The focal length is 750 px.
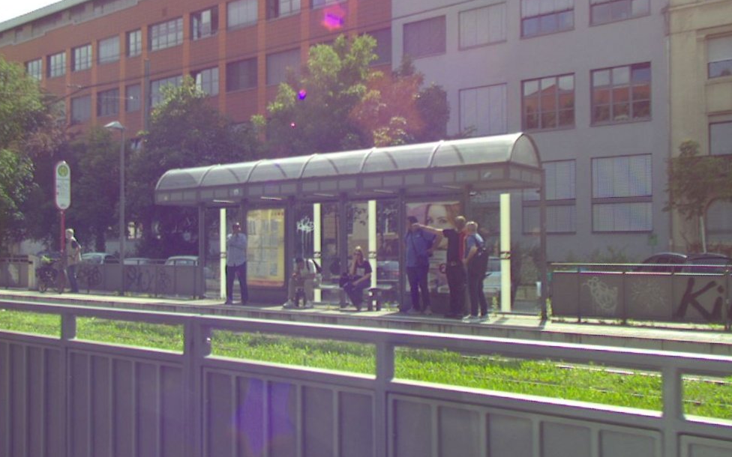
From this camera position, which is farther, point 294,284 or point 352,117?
point 352,117

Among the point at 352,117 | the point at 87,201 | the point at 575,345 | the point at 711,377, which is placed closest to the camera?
the point at 711,377

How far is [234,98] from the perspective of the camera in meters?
50.8

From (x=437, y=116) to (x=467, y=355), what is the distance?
19.5 m

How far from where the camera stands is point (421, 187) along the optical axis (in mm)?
13178

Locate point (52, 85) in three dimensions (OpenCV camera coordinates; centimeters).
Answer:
(-2745, -1234, 6230)

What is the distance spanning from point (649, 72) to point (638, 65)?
252 inches

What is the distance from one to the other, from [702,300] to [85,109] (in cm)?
5640

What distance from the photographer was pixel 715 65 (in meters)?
40.5

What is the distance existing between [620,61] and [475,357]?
30.5 m

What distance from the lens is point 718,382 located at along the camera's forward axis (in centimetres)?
912

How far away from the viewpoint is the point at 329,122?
29617 millimetres

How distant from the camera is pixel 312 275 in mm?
15244

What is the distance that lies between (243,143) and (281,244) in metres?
17.9

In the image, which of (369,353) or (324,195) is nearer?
(369,353)

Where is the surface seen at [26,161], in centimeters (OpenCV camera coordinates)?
(-1796, -348, 3746)

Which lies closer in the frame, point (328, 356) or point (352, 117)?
point (328, 356)

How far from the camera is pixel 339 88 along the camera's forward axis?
31284 mm

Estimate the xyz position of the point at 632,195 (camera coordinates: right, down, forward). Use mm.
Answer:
(12284, -1539, 37802)

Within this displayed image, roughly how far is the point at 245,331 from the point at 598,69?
29479 millimetres

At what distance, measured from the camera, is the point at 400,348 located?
1201cm

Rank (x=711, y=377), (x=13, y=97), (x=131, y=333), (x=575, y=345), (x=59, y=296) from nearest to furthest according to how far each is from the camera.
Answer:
(x=711, y=377)
(x=575, y=345)
(x=131, y=333)
(x=59, y=296)
(x=13, y=97)

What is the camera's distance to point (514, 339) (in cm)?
1132
